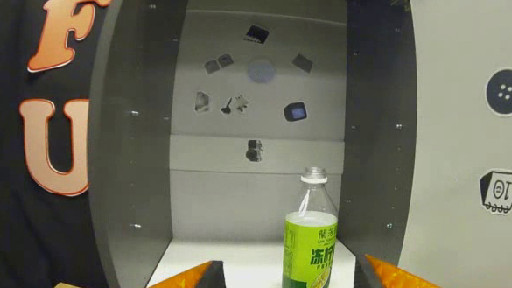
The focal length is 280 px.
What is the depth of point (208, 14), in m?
0.523
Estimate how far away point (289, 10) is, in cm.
56.3
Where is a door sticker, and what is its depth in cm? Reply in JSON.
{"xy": [500, 191], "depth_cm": 18.7}
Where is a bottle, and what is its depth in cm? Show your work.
Location: (308, 250)
Edges: (283, 234), (336, 240)
Apparent size = √((336 − 283)² + (240 − 234)²) = 53 px
True size ≈ 5.8 cm
Distance from the camera = focal length × true size ÷ apparent size = 280 × 5.8 ÷ 53 = 30.6 cm
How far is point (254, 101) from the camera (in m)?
0.542
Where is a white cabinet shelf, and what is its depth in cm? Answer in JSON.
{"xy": [246, 281], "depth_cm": 35.8}
